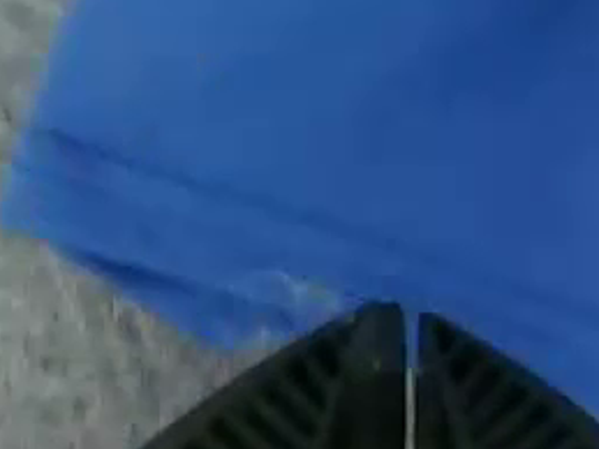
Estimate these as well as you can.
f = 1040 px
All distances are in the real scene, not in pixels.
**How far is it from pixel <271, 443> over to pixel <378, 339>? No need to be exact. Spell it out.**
One inch.

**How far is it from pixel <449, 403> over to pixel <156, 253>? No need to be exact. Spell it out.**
Four inches.

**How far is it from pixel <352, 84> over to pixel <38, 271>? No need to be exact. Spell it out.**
Four inches.

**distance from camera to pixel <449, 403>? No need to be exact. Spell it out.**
Five inches.

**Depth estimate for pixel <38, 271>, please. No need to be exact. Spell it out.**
Ten inches.

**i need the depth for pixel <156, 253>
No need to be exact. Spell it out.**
Eight inches.

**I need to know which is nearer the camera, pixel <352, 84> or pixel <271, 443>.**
Pixel <271, 443>.

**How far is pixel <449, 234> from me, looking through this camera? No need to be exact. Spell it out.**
Eight inches.

